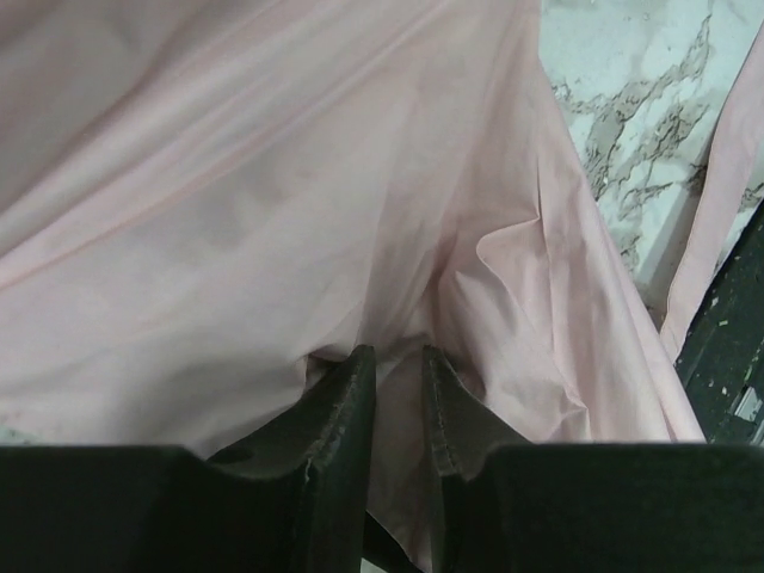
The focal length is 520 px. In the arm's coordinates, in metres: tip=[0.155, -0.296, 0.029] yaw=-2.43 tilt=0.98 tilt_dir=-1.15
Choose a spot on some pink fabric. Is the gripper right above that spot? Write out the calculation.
Pink fabric: at (761, 84)
Going straight down, the gripper lands at: (397, 357)
Gap right in the image ≈ 0.192 m
Gap up in the image ≈ 0.123 m
Image right, in the arm's axes = (cos(yaw), sin(yaw)) = (cos(-2.43), sin(-2.43)) = (-0.757, -0.653)
Image up, in the arm's axes = (-sin(yaw), cos(yaw)) = (0.653, -0.757)
Move = gap right · image right + gap up · image up = 0.192 · (-0.757, -0.653) + 0.123 · (0.653, -0.757) = (-0.065, -0.218) m
Target = tip + move = (0.155, -0.296) + (-0.065, -0.218) = (0.090, -0.514) m
Distance to move = √((-0.065)² + (-0.218)²) = 0.227 m
Lined up (within 0.02 m)? 0.227 ≥ 0.02, so no
